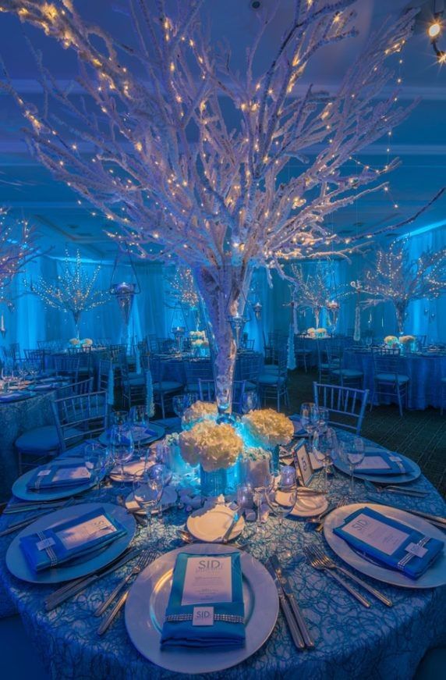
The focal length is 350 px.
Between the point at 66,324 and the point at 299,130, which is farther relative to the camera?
the point at 66,324

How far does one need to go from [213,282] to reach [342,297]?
1112 cm

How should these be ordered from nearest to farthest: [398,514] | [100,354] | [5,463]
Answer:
1. [398,514]
2. [5,463]
3. [100,354]

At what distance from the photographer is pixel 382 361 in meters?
5.47

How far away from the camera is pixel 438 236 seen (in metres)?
8.71

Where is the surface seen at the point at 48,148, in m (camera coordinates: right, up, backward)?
(-0.64, 0.70, -1.27)

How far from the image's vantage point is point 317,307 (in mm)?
10711

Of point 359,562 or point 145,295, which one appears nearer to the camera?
point 359,562

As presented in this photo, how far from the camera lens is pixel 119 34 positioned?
9.13 ft

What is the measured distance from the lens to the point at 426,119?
12.8 ft

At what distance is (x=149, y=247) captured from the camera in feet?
30.1

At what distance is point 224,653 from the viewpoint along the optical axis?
0.75m

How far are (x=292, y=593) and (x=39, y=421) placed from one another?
329 cm

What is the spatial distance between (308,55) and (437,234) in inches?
370

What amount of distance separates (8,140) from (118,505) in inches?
194

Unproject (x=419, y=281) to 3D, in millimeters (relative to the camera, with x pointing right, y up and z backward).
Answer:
(4031, 1197, -7074)

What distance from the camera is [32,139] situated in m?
1.26

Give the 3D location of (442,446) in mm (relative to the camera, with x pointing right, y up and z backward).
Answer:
(2509, -1221, -3949)

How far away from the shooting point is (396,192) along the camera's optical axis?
6395 mm

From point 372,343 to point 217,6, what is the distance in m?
5.94

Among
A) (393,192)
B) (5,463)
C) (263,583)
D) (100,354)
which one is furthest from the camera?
(100,354)

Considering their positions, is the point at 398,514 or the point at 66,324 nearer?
the point at 398,514

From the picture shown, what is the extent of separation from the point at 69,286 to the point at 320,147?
7.35 m
